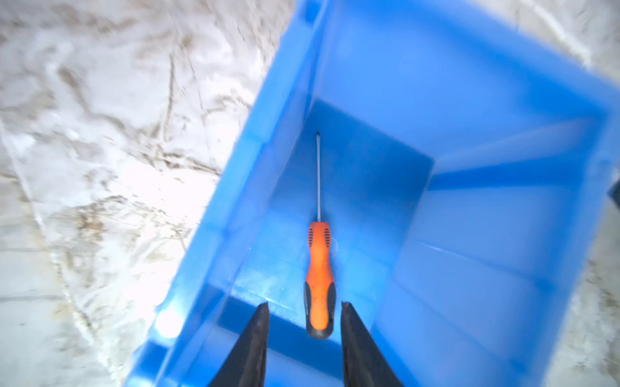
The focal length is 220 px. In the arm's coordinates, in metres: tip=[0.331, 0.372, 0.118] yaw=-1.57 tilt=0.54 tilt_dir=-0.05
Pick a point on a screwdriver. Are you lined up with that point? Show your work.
Screwdriver: pixel (319, 289)
Spot straight below the gripper: (299, 261)
Offset right in the picture ≈ 0.016 m
Offset up in the picture ≈ -0.016 m
Picture right, in the arm's axes = (cos(yaw), sin(yaw)) = (cos(-1.57), sin(-1.57)) = (0.001, -1.000)
Picture up, in the arm's axes = (-sin(yaw), cos(yaw)) = (1.000, 0.001)
Move = offset right · picture right + offset up · picture up = 0.016 · (0.001, -1.000) + (-0.016) · (1.000, 0.001) = (-0.016, -0.016) m
Target = tip + move = (0.331, 0.372) + (-0.016, -0.016) = (0.315, 0.356) m
Distance to move = √((-0.016)² + (-0.016)²) = 0.023 m
Lined up (within 0.02 m)? 0.023 ≥ 0.02, so no
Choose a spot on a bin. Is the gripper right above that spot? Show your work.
Bin: pixel (470, 141)
Spot straight below the gripper: (299, 261)
Offset right in the picture ≈ 0.119 m
Offset up in the picture ≈ 0.088 m
Picture right, in the arm's axes = (cos(yaw), sin(yaw)) = (cos(-1.57), sin(-1.57)) = (0.001, -1.000)
Picture up, in the arm's axes = (-sin(yaw), cos(yaw)) = (1.000, 0.001)
Move = offset right · picture right + offset up · picture up = 0.119 · (0.001, -1.000) + 0.088 · (1.000, 0.001) = (0.088, -0.119) m
Target = tip + move = (0.331, 0.372) + (0.088, -0.119) = (0.419, 0.253) m
Distance to move = √(0.088² + (-0.119)²) = 0.148 m
Lined up (within 0.02 m)? 0.148 ≥ 0.02, so no
